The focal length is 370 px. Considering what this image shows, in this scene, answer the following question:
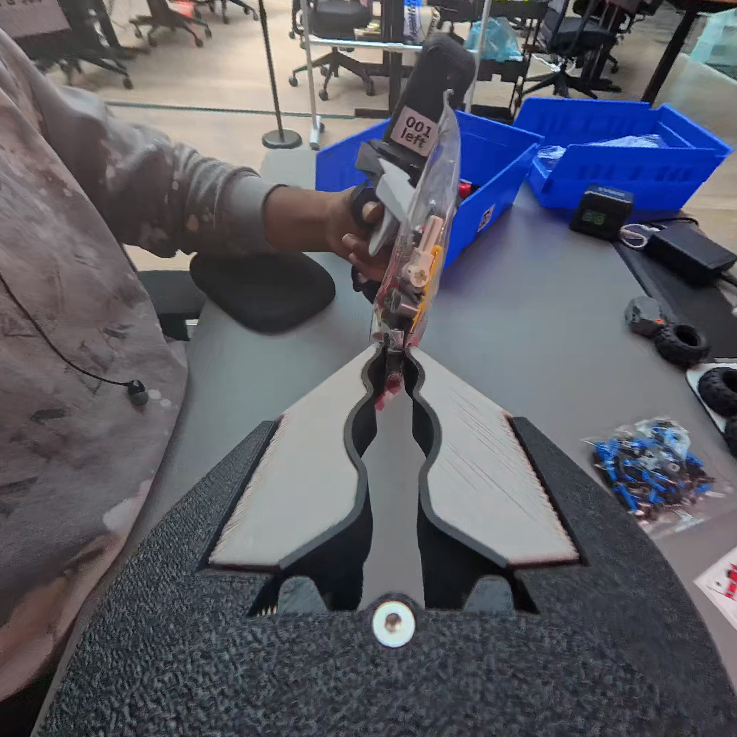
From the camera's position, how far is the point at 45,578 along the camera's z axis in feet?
0.833

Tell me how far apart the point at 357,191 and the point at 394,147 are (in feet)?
0.200

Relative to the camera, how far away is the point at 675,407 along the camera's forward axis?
0.368 meters

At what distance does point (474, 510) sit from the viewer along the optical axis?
7.0 cm

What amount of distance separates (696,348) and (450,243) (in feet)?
1.002

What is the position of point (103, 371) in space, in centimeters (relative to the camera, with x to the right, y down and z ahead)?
(-21.1, 0.3, 32.0)

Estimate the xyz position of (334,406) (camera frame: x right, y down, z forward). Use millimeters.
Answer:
(-8, 10, 101)

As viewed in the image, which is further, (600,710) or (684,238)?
(684,238)

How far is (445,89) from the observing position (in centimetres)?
30.5

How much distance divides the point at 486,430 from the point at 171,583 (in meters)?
0.070

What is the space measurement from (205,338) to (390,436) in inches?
9.30

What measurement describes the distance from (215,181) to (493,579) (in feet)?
1.607

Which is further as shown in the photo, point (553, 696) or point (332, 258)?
point (332, 258)

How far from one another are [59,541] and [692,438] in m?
0.535

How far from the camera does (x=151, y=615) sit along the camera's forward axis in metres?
0.058

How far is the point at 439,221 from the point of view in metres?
0.141

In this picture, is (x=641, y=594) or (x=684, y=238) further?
(x=684, y=238)

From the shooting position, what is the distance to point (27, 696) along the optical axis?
26.2 centimetres

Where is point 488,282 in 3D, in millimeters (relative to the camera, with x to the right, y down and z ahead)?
(167, -117, 501)

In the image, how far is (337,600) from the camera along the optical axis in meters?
0.263

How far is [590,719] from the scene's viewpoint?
0.129 feet
